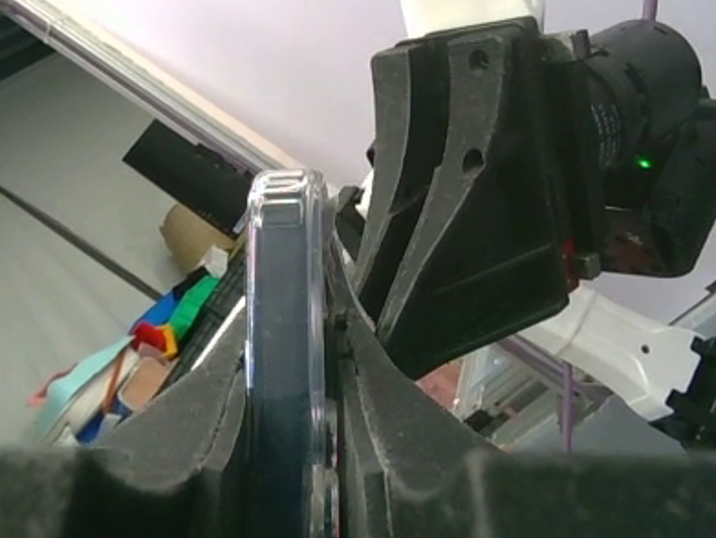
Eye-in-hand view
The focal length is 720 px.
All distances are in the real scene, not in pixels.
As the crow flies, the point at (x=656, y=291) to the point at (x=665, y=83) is 24.9 inches.
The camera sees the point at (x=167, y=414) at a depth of 3.5 inches.
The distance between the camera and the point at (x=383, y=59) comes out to 10.4 inches.
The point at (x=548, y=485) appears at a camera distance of 1.4 inches.
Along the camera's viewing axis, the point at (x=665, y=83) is 11.9 inches out.
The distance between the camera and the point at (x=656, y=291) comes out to 34.8 inches.
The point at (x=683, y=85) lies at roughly 12.2 inches from the camera.
